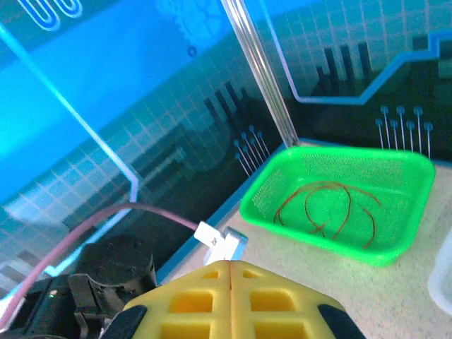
After mirroring the image top-to-bottom, is the green basket located at (399,176) on the left or right side?
right
To get the green basket located at (399,176) out of the picture by the longest sideways route, do I slide it left or right?
left
